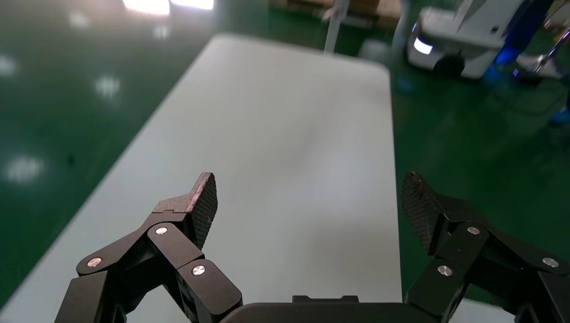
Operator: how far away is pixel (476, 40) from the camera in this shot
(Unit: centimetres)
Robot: 149.2 centimetres.
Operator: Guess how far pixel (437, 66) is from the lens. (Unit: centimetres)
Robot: 162.9 centimetres.
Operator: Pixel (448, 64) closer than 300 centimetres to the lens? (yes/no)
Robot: Yes.
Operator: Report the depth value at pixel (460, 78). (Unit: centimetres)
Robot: 166.9 centimetres.
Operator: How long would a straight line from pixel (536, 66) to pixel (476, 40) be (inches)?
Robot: 23.2 inches.
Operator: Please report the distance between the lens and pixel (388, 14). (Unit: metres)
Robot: 1.804 metres.
